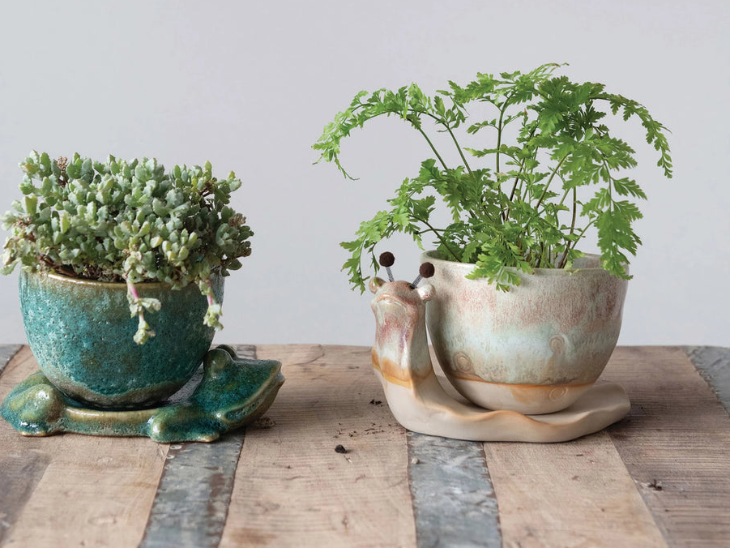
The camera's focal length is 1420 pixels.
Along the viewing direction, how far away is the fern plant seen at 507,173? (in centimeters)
94.4 cm
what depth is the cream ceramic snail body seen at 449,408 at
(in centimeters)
94.1 cm
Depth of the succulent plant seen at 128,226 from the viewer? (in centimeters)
89.5 cm
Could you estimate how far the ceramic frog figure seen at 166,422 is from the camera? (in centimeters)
93.0 cm
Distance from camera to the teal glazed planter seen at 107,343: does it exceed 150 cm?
no
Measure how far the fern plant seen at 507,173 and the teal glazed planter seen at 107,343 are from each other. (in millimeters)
285 mm
